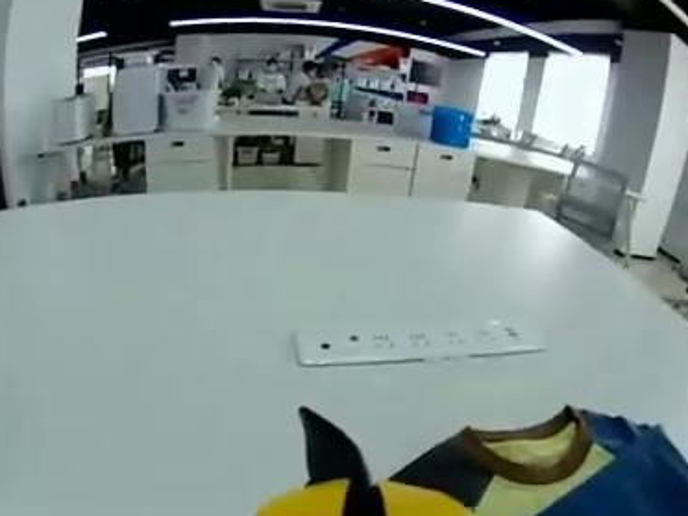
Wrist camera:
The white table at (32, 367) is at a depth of 30.9 centimeters.
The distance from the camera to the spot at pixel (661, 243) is 374.6 centimeters.
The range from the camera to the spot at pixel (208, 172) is 199.3 centimeters.
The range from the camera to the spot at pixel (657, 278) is 302.5 centimeters.
